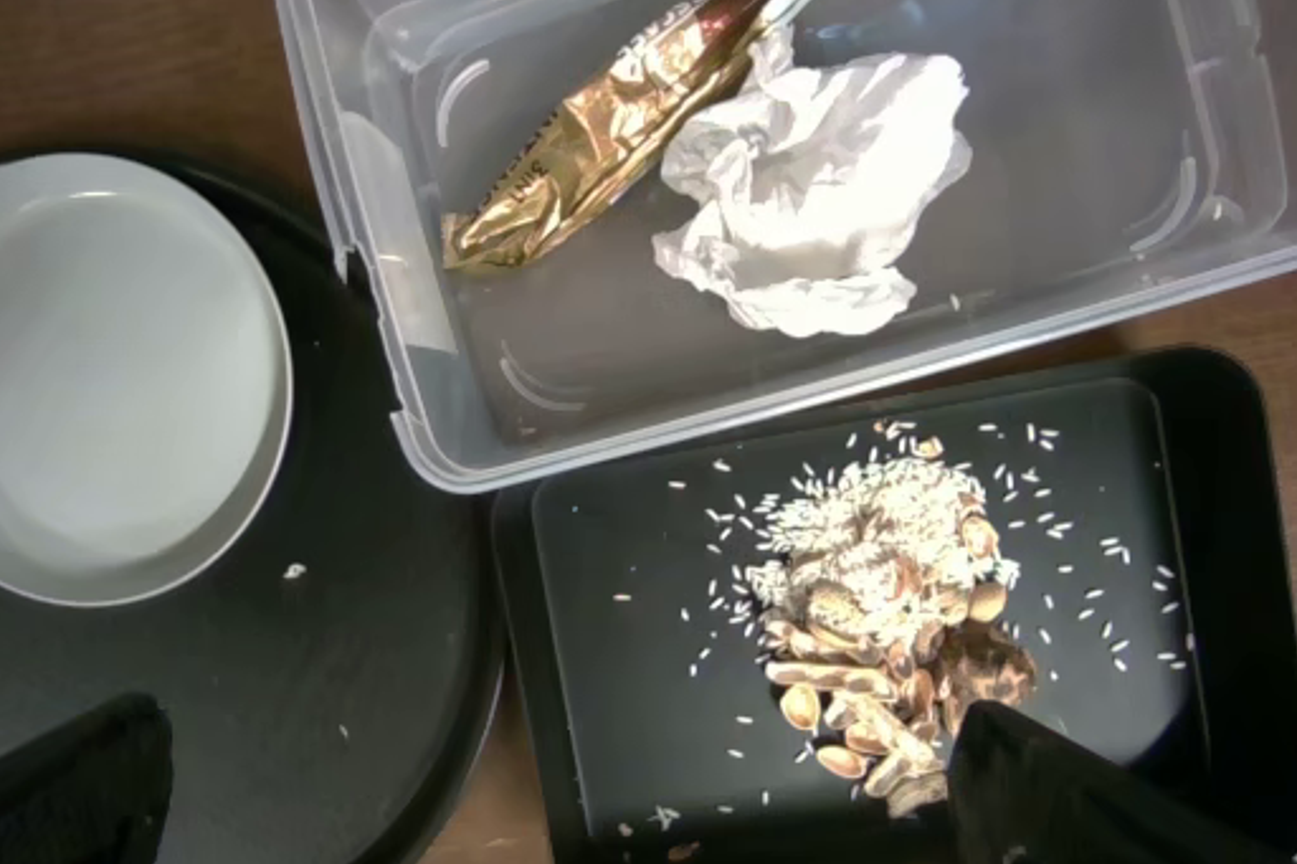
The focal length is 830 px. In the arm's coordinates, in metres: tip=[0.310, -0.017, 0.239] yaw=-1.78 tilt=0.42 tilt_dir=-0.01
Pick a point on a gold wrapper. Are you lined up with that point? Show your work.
Gold wrapper: pixel (677, 72)
Where the gripper would land: (610, 516)
Offset right in the picture: about 0.025 m
Offset up in the picture: about 0.168 m
Picture right, in the arm's axes = (cos(yaw), sin(yaw)) = (cos(-1.78), sin(-1.78)) = (-0.208, -0.978)
Picture up, in the arm's axes = (-sin(yaw), cos(yaw)) = (0.978, -0.208)
Move = offset right * picture right + offset up * picture up = 0.025 * (-0.208, -0.978) + 0.168 * (0.978, -0.208) = (0.159, -0.059) m
Target = tip + move = (0.310, -0.017) + (0.159, -0.059) = (0.469, -0.076) m
Length of the move = sqrt(0.159^2 + (-0.059)^2) = 0.170 m
Lined up (within 0.02 m)? 0.170 >= 0.02, so no
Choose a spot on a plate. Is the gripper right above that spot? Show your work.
Plate: pixel (82, 361)
Where the gripper would land: (610, 516)
Offset right in the picture: about -0.230 m
Offset up in the picture: about 0.064 m
Picture right, in the arm's axes = (cos(yaw), sin(yaw)) = (cos(-1.78), sin(-1.78)) = (-0.208, -0.978)
Picture up, in the arm's axes = (-sin(yaw), cos(yaw)) = (0.978, -0.208)
Move = offset right * picture right + offset up * picture up = -0.230 * (-0.208, -0.978) + 0.064 * (0.978, -0.208) = (0.110, 0.212) m
Target = tip + move = (0.310, -0.017) + (0.110, 0.212) = (0.420, 0.195) m
Length of the move = sqrt(0.110^2 + 0.212^2) = 0.239 m
Lined up (within 0.02 m)? 0.239 >= 0.02, so no
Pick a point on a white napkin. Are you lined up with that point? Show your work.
White napkin: pixel (811, 163)
Where the gripper would land: (610, 516)
Offset right in the picture: about 0.068 m
Offset up in the picture: about 0.125 m
Picture right, in the arm's axes = (cos(yaw), sin(yaw)) = (cos(-1.78), sin(-1.78)) = (-0.208, -0.978)
Picture up, in the arm's axes = (-sin(yaw), cos(yaw)) = (0.978, -0.208)
Move = offset right * picture right + offset up * picture up = 0.068 * (-0.208, -0.978) + 0.125 * (0.978, -0.208) = (0.108, -0.093) m
Target = tip + move = (0.310, -0.017) + (0.108, -0.093) = (0.418, -0.110) m
Length of the move = sqrt(0.108^2 + (-0.093)^2) = 0.143 m
Lined up (within 0.02 m)? 0.143 >= 0.02, so no
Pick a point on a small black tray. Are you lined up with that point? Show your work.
Small black tray: pixel (1156, 470)
Where the gripper would land: (610, 516)
Offset right in the picture: about 0.212 m
Offset up in the picture: about 0.022 m
Picture right, in the arm's axes = (cos(yaw), sin(yaw)) = (cos(-1.78), sin(-1.78)) = (-0.208, -0.978)
Picture up, in the arm's axes = (-sin(yaw), cos(yaw)) = (0.978, -0.208)
Move = offset right * picture right + offset up * picture up = 0.212 * (-0.208, -0.978) + 0.022 * (0.978, -0.208) = (-0.023, -0.212) m
Target = tip + move = (0.310, -0.017) + (-0.023, -0.212) = (0.287, -0.229) m
Length of the move = sqrt((-0.023)^2 + (-0.212)^2) = 0.213 m
Lined up (within 0.02 m)? 0.213 >= 0.02, so no
